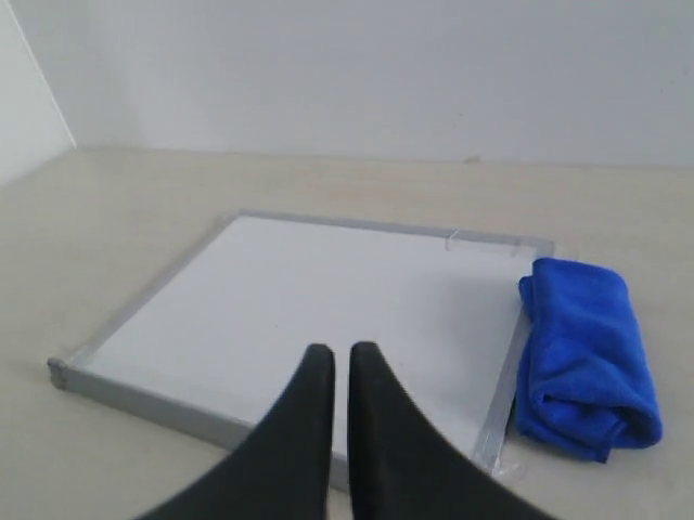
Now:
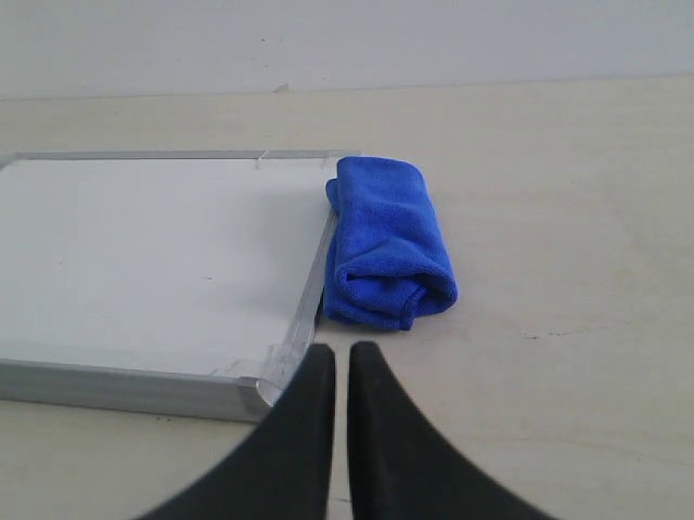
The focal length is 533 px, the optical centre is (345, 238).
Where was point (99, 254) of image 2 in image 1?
[307, 323]
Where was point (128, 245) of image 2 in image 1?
[331, 317]
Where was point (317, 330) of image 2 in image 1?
[506, 442]
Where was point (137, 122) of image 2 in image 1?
[337, 189]
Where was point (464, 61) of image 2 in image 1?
[677, 143]
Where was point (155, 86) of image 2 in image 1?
[354, 152]
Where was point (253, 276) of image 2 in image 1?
[443, 370]
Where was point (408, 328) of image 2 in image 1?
[604, 461]
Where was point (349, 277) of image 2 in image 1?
[545, 399]
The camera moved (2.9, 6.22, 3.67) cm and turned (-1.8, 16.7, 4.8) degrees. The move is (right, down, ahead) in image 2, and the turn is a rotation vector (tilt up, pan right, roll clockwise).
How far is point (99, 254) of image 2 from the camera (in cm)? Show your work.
Same point in image 1: (307, 323)
Lens distortion: small
With the camera's turn undone = (307, 323) rotated by (1.8, -16.7, -4.8) degrees = (151, 321)
Disparity in y = 321 - 254 = 67 px
Pixels from centre = 321 - 238 = 83 px
Depth = (focal length · move down - pixels from centre · move ahead) / disparity = (533 · 6.22 - 83 · 3.67) / 67 = (3315.26 - 304.61) / 67 = 3010.65 / 67 = 44.9 cm
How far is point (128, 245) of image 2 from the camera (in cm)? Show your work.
Same point in image 1: (331, 317)
Lens distortion: small
With the camera's turn undone = (331, 317) rotated by (1.8, -16.7, -4.8) degrees = (177, 311)
Disparity in y = 311 - 245 = 66 px
Pixels from centre = 311 - 238 = 73 px
Depth = (focal length · move down - pixels from centre · move ahead) / disparity = (533 · 6.22 - 73 · 3.67) / 66 = (3315.26 - 267.91) / 66 = 3047.35 / 66 = 46.2 cm
